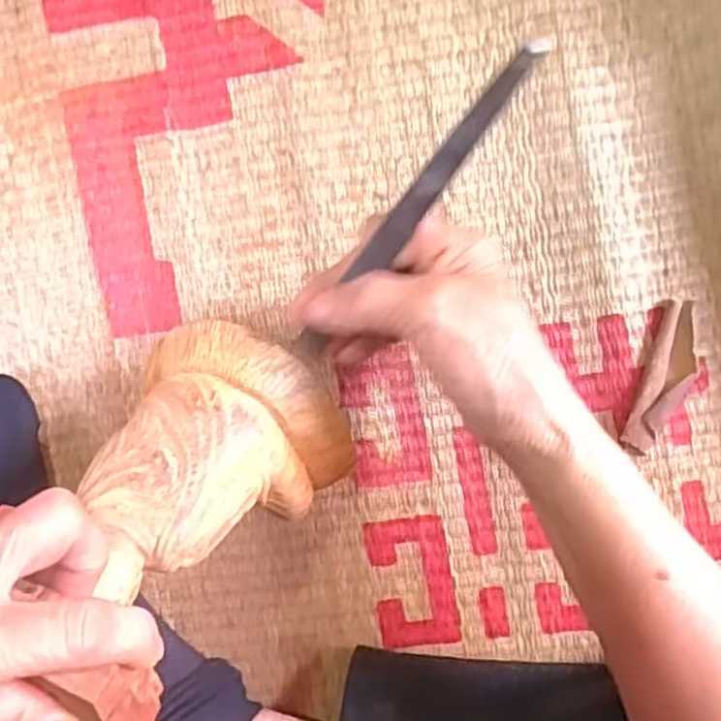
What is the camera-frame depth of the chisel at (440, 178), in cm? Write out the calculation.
Edges: (540, 40), (304, 352)
True size across the view ≈ 16.3 cm
Size in pixels = √((540 - 304)² + (352 - 40)²) = 391 px
Focal length ≈ 740 px
Depth = focal length · true size / size in pixels = 740 · 16.3 / 391 = 30.8 cm
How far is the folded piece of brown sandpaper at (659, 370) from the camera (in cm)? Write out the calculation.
Edges: (691, 300), (640, 455)
True size across the view ≈ 8.4 cm
Size in pixels = √((691 - 640)² + (455 - 300)²) = 163 px
Depth = focal length · true size / size in pixels = 740 · 8.4 / 163 = 38.1 cm
